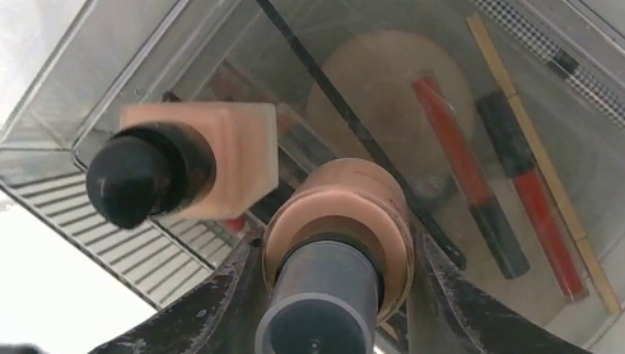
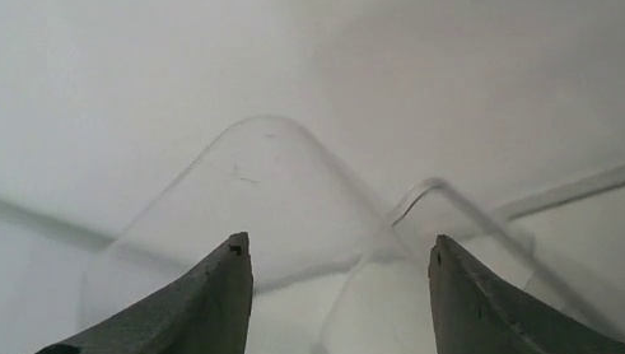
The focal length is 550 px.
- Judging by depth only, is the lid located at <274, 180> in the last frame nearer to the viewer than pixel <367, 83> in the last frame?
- nope
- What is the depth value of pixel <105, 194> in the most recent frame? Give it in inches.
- roughly 35.2 inches
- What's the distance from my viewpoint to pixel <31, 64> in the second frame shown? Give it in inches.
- roughly 25.4 inches
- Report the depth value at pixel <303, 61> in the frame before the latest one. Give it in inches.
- roughly 10.3 inches
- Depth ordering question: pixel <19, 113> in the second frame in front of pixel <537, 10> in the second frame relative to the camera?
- nope
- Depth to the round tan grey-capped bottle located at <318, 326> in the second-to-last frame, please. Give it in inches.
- roughly 3.6 inches
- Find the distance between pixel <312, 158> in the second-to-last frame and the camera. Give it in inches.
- roughly 10.3 inches
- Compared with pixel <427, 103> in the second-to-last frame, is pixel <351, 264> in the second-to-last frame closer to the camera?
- yep
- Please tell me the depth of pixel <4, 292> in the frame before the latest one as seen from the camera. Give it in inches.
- roughly 13.9 inches
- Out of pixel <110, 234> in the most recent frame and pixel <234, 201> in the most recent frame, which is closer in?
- pixel <234, 201> in the most recent frame
